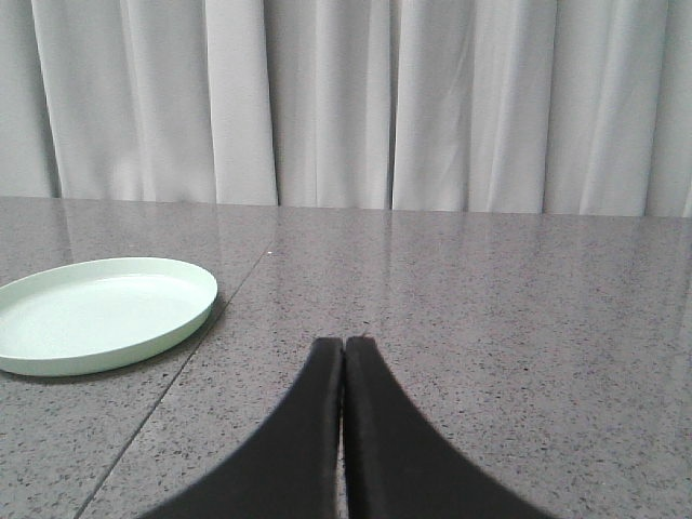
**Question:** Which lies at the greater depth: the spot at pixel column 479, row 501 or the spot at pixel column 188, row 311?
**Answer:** the spot at pixel column 188, row 311

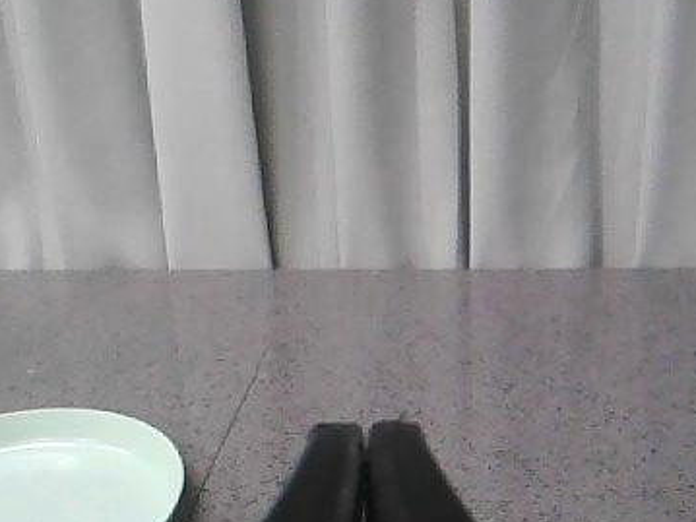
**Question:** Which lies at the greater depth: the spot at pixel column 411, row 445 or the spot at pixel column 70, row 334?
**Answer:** the spot at pixel column 70, row 334

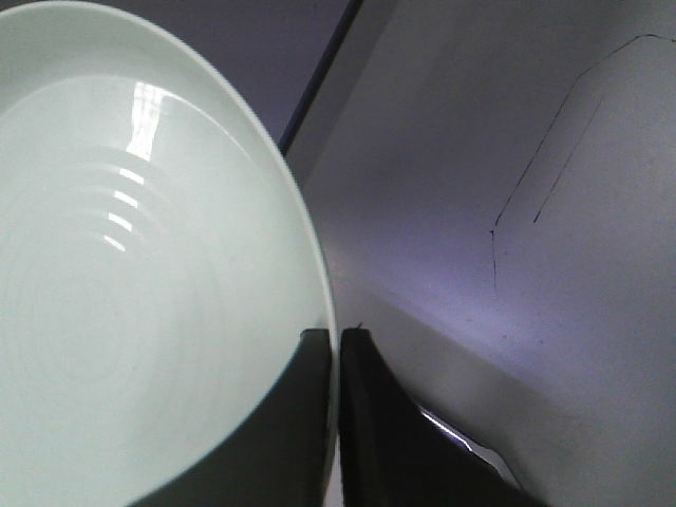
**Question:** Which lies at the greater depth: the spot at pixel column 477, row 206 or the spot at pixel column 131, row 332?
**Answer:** the spot at pixel column 477, row 206

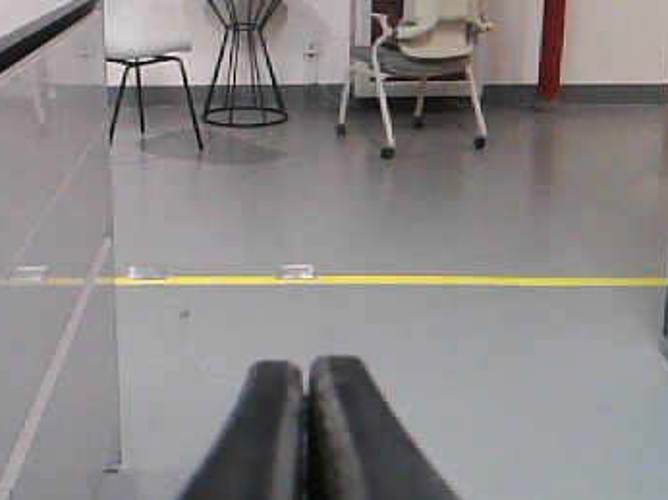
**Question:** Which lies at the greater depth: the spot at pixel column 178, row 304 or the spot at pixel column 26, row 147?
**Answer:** the spot at pixel column 178, row 304

